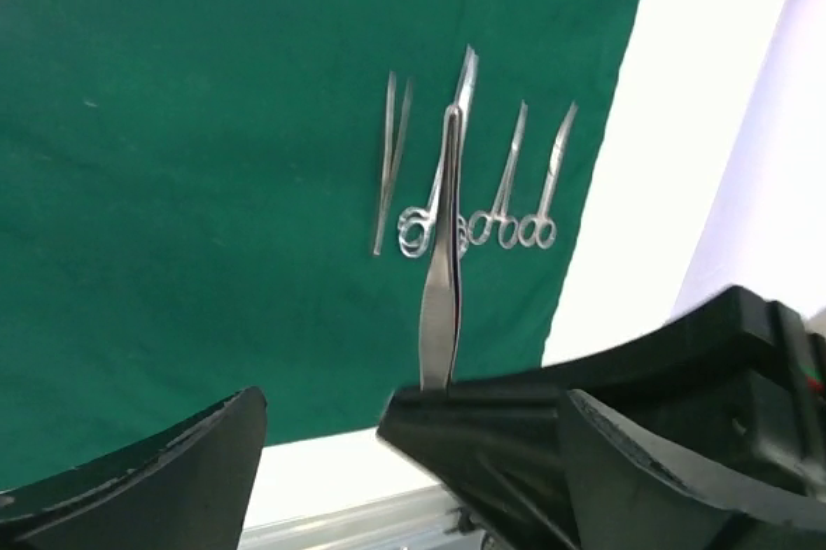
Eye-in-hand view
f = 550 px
distance from camera to the cloth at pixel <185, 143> in cm? -> 32.1 centimetres
From the jaws, how far left or right is the tweezers at pixel <433, 332> in cm? -> right by 0.5 centimetres
How far does the hand have to reach forward to get level with the tweezers at pixel <433, 332> in cm? -> 3.5 centimetres
Should the end effector go left or right so it's aligned with the cloth? -> left
